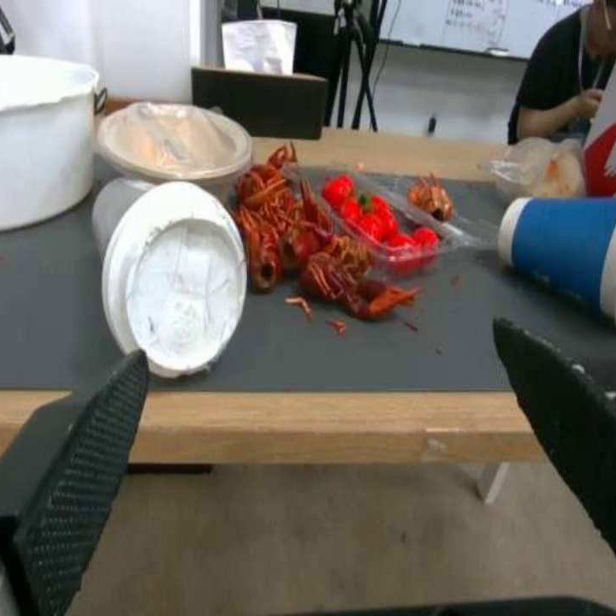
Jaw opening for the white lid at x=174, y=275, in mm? 90 mm
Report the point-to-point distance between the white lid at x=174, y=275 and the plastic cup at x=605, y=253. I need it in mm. 339 mm
